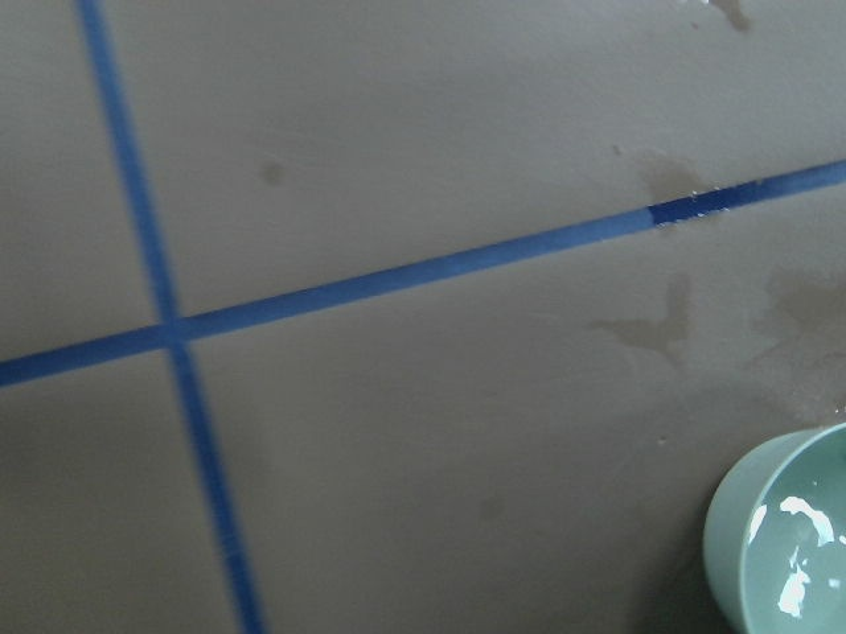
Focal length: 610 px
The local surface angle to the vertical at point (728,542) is 1°.
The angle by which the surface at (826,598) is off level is 3°.
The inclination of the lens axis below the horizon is 84°.
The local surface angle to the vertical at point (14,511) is 90°.
